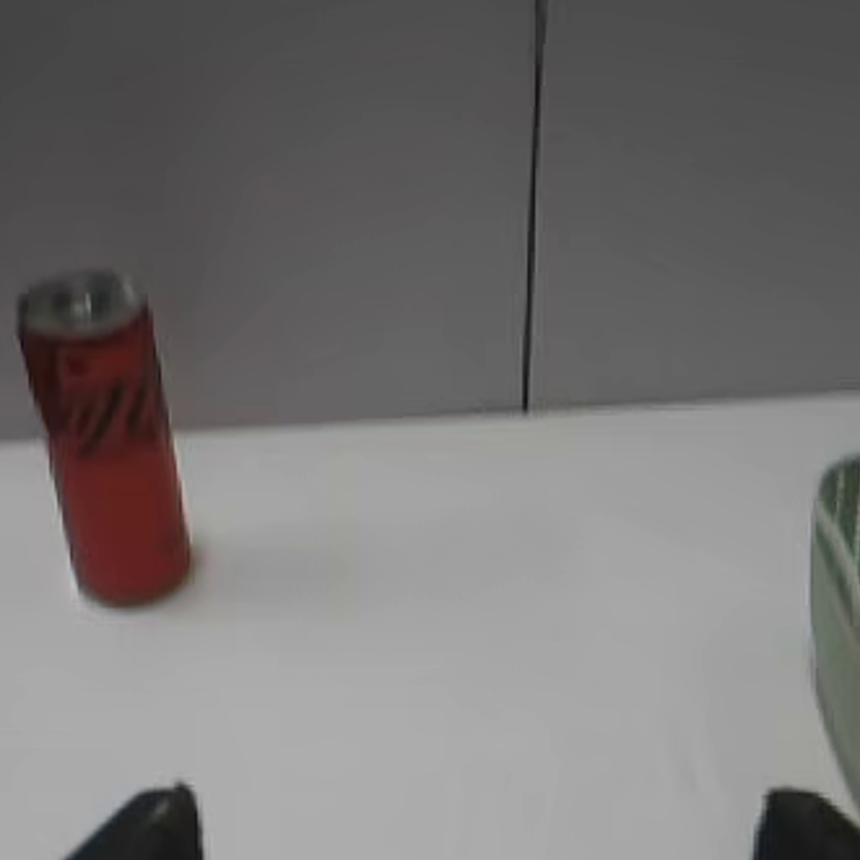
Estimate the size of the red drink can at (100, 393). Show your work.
True size ≈ 15.1 cm
Endpoints: (72, 273), (148, 599)
Size in the image = √((148 - 72)² + (599 - 273)²) = 335 px
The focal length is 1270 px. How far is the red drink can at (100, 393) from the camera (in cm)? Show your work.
Depth = focal length · true size / size in the image = 1270 · 15.1 / 335 = 57.2 cm
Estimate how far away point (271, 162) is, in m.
0.638
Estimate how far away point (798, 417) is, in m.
0.740
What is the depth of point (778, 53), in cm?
64.0
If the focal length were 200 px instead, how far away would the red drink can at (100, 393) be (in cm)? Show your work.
Depth = focal length · true size / size in the image = 200 · 15.1 / 335 = 9.0 cm
